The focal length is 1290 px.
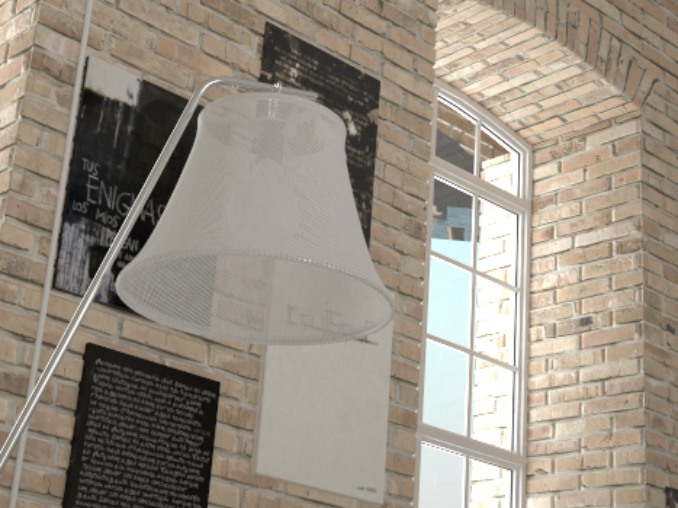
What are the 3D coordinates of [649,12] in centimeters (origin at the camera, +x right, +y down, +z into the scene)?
(154, -121, 661)

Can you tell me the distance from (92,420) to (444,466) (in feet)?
8.08

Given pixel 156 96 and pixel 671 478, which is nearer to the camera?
pixel 156 96

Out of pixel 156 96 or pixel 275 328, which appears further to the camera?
pixel 156 96

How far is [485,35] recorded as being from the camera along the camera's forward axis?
5964 mm

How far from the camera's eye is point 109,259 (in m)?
2.02

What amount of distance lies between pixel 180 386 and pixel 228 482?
1.17ft

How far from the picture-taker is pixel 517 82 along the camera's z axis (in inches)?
249

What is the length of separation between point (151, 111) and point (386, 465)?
4.96 ft

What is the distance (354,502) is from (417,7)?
2059 mm

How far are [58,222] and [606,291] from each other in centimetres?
314

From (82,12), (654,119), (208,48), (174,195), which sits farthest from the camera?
(654,119)

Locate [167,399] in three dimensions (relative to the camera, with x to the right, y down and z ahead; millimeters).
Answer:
(-533, 453, 3986)

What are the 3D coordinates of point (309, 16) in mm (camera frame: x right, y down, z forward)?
(-112, -889, 4859)

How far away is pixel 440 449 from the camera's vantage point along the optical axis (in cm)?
588

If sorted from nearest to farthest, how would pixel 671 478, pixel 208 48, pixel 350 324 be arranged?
pixel 350 324 < pixel 208 48 < pixel 671 478

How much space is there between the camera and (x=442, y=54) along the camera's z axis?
20.1ft

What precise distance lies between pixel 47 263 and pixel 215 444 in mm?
806

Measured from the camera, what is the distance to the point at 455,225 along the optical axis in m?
6.29

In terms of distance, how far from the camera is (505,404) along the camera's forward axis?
627cm

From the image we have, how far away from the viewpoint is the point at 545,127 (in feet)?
21.7

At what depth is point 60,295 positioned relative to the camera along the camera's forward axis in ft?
12.6

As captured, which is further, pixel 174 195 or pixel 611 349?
pixel 611 349
